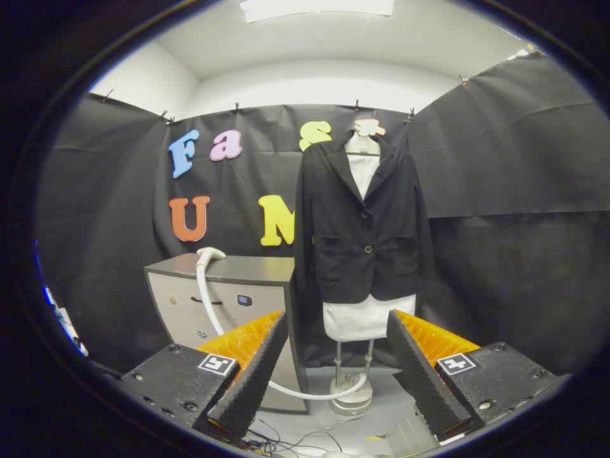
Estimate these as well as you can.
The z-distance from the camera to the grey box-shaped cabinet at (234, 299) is 53.4 centimeters.
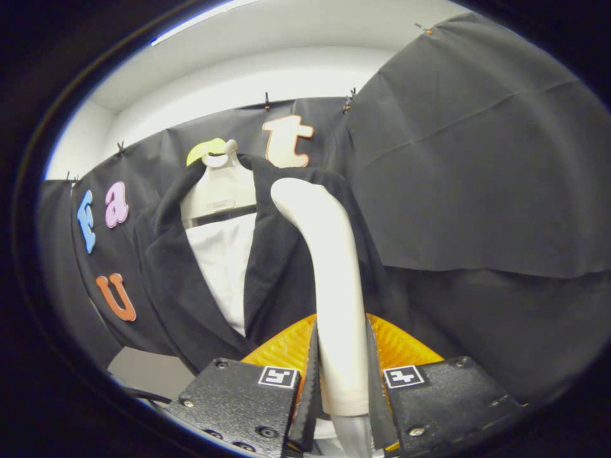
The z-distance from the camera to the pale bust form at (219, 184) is 28.6 centimeters.
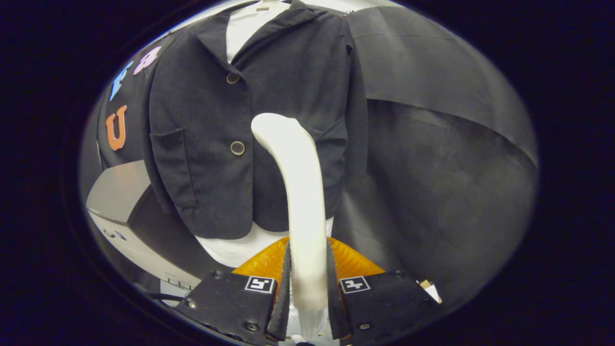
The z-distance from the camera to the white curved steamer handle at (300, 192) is 12.6 centimeters.
